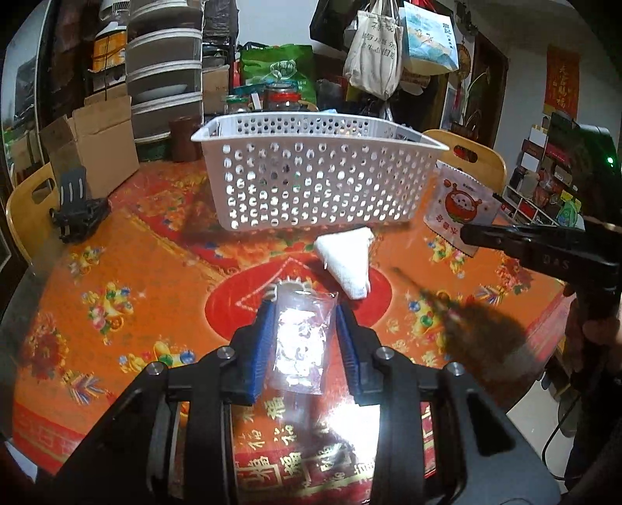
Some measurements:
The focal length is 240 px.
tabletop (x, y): column 128, row 280
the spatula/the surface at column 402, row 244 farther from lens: spatula not found
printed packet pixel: column 459, row 210
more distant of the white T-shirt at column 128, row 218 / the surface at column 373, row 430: no white T-shirt in view
